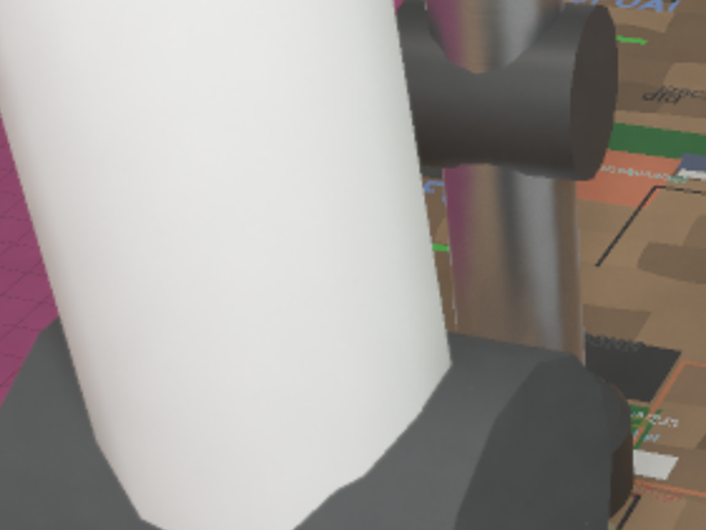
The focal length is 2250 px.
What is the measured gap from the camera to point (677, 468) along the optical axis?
82.4cm

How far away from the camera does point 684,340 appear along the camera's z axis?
2.953 feet

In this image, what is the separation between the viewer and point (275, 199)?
15.60 inches

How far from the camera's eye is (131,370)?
0.42 metres

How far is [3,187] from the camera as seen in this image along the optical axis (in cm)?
292.4
